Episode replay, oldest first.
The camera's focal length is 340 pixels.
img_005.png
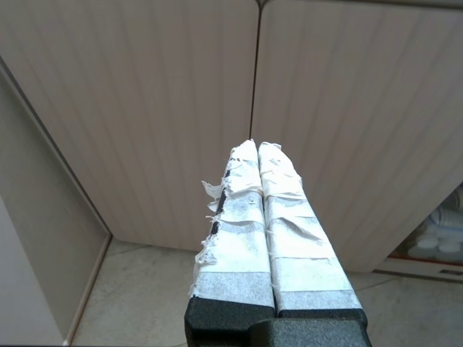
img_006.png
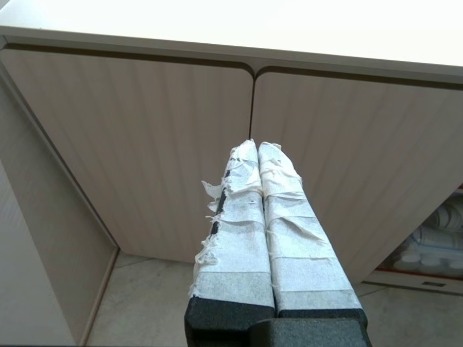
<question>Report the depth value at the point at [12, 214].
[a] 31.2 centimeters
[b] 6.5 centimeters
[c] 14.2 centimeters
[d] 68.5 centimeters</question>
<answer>[d] 68.5 centimeters</answer>
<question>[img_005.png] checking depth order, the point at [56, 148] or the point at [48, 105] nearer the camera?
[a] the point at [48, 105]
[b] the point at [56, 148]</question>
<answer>[a] the point at [48, 105]</answer>
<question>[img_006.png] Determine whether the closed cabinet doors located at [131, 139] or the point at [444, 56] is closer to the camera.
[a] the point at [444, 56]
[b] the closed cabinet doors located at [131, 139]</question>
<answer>[a] the point at [444, 56]</answer>
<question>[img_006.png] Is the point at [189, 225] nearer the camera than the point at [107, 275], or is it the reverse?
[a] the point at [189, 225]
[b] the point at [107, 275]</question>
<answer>[a] the point at [189, 225]</answer>
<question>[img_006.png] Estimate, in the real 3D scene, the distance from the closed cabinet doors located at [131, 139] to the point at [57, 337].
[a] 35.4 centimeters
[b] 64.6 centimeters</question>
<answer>[b] 64.6 centimeters</answer>
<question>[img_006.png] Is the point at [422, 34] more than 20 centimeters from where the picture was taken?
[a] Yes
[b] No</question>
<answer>[a] Yes</answer>
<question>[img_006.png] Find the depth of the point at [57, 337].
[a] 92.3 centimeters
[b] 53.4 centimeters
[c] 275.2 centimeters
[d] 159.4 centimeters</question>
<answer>[a] 92.3 centimeters</answer>
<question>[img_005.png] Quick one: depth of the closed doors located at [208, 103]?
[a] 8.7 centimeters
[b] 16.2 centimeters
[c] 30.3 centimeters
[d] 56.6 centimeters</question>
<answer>[d] 56.6 centimeters</answer>
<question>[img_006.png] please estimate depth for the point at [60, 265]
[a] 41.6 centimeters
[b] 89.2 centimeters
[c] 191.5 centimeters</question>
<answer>[b] 89.2 centimeters</answer>
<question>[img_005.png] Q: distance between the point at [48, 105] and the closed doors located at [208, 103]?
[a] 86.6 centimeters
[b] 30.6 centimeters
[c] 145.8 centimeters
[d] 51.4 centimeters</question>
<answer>[b] 30.6 centimeters</answer>
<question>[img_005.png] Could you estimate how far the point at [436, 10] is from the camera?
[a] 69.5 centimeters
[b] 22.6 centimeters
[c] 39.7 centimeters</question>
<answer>[c] 39.7 centimeters</answer>
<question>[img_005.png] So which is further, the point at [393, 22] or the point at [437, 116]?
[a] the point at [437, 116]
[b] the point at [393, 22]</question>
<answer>[a] the point at [437, 116]</answer>
